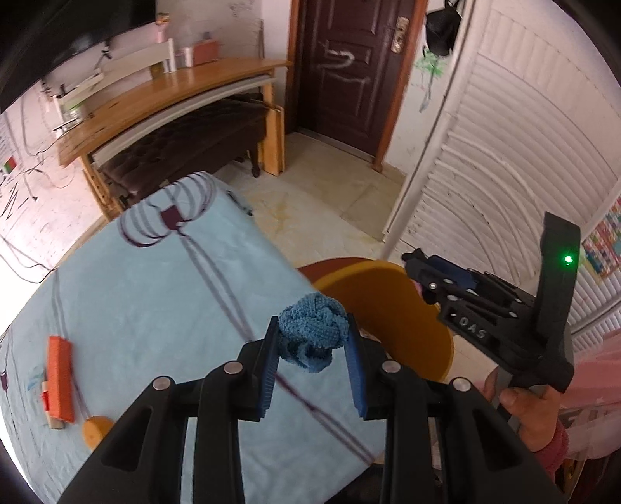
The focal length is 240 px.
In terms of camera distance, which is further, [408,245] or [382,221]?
[382,221]

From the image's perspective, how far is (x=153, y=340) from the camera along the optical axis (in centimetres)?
17.5

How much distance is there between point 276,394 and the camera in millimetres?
166

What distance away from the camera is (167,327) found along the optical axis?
0.603 feet

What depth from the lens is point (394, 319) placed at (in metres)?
0.428

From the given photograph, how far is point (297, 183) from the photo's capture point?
56.60 inches

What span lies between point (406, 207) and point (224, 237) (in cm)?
41.9

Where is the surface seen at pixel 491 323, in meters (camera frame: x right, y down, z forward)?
(0.130, 0.043, 0.132)

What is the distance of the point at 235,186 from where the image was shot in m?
1.374

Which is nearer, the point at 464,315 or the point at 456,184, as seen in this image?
the point at 464,315

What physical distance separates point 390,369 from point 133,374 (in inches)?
8.42

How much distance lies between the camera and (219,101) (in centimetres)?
107.8

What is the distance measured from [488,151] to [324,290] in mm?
387

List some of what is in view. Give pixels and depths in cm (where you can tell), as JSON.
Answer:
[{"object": "orange lid", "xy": [95, 430]}, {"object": "blue knitted cloth ball", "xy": [312, 339], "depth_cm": 10.1}, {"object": "light blue cloth", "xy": [155, 291], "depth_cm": 20.1}, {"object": "orange box", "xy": [58, 376]}, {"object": "yellow bin", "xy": [388, 298], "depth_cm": 41.3}]

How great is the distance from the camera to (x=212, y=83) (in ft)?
2.326

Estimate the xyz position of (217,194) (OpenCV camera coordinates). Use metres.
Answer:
(-0.119, -0.089, 0.277)

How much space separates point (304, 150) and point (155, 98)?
121.7 centimetres

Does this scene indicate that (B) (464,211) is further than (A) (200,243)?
Yes
